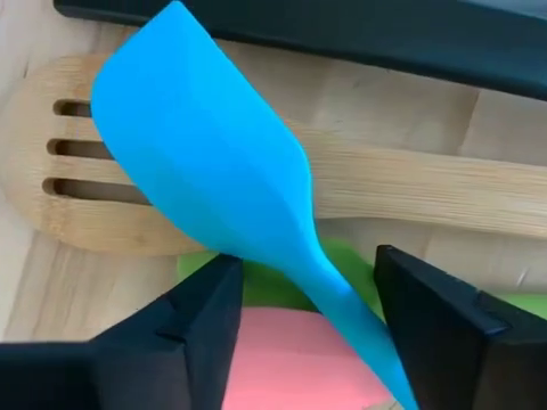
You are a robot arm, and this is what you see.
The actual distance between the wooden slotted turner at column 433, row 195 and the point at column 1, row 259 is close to 5.0 inches.
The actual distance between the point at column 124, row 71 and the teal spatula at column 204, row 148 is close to 0.8 inches.
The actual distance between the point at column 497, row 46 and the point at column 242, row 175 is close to 3.0 inches.
